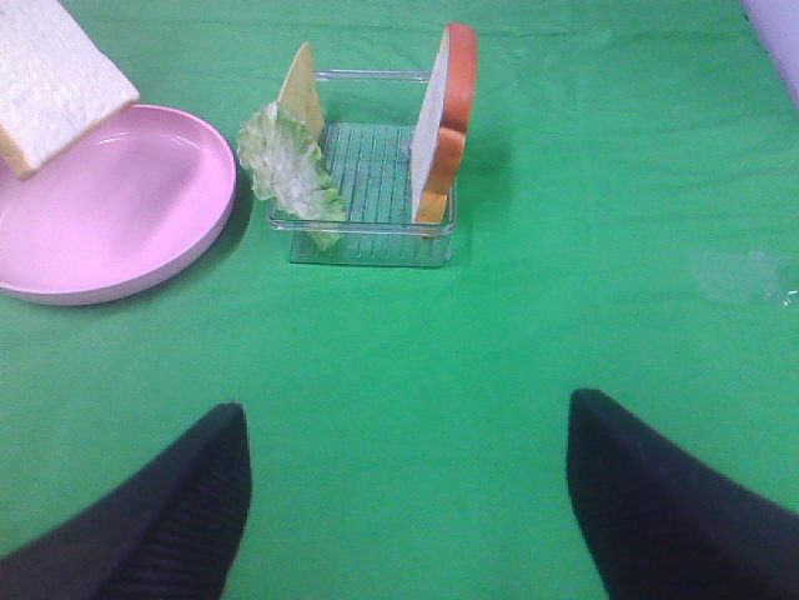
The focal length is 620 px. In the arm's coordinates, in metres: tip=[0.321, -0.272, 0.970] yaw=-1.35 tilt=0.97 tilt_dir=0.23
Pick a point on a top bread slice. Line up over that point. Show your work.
Top bread slice: at (63, 86)
Going straight down, the gripper lands: below the image
Offset right in the image ≈ -0.209 m
Offset up in the image ≈ 0.286 m
Image right, in the arm's axes = (cos(yaw), sin(yaw)) = (cos(-1.35), sin(-1.35)) = (0.219, -0.976)
Image up, in the arm's axes = (-sin(yaw), cos(yaw)) = (0.976, 0.219)
Move = offset right × image right + offset up × image up = -0.209 × (0.219, -0.976) + 0.286 × (0.976, 0.219) = (0.233, 0.267) m
New position = tip + move = (0.321, -0.272) + (0.233, 0.267) = (0.554, -0.005) m
Distance to move = √(0.233² + 0.267²) = 0.354 m
Lined up already (within 0.02 m)? 0.354 ≥ 0.02, so no
